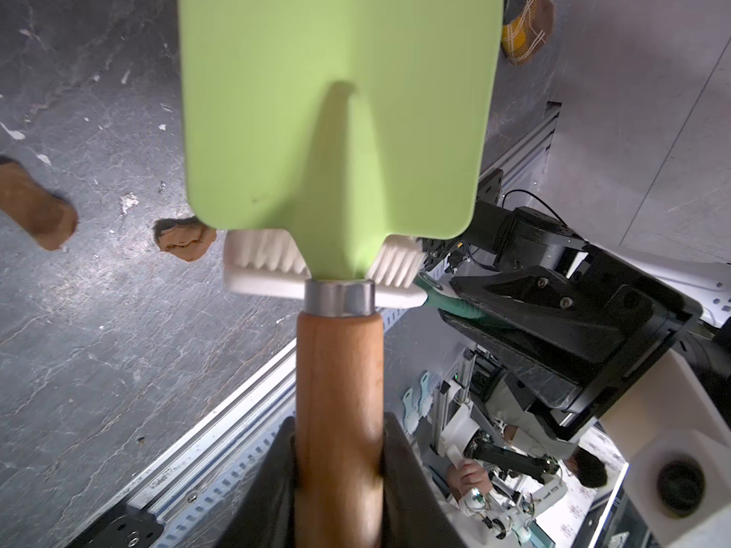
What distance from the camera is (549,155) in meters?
0.662

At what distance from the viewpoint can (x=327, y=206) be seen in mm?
70

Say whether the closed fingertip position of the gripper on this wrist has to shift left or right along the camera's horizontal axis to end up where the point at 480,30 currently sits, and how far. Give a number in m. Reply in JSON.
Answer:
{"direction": "right", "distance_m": 0.035}

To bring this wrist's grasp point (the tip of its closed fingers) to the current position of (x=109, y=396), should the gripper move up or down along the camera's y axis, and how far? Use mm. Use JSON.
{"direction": "down", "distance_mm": 34}

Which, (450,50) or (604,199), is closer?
(450,50)

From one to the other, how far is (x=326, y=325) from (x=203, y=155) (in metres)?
0.043

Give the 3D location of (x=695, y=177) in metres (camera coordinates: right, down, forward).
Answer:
(0.521, -0.145, 0.530)

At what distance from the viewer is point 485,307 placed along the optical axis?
0.555 ft

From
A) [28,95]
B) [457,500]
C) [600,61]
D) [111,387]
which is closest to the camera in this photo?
[28,95]

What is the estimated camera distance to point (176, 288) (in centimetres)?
20.6

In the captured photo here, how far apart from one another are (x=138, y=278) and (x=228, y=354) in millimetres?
106

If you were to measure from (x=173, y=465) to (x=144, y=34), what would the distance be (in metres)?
0.315

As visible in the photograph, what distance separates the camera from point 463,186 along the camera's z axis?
8.0 centimetres

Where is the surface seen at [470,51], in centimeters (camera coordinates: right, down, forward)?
(2.5, -4.9, 7.3)

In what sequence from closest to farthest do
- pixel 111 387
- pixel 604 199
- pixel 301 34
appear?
pixel 301 34 → pixel 111 387 → pixel 604 199

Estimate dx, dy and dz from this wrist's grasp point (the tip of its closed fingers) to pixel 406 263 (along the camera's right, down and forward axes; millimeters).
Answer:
(25, -51, 34)

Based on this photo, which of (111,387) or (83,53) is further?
(111,387)

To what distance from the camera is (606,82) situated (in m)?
0.540

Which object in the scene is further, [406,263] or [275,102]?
[406,263]

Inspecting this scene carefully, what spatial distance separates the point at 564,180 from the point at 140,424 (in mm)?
785

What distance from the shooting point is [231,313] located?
0.250m

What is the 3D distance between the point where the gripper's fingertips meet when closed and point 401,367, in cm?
50.4

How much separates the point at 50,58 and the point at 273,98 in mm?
144

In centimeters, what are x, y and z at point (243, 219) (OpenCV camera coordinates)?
(-2.8, -1.2, 6.7)

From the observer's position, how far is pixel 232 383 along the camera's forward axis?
28.4 centimetres

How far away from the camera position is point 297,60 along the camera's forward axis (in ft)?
0.204

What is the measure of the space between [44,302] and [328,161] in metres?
0.193
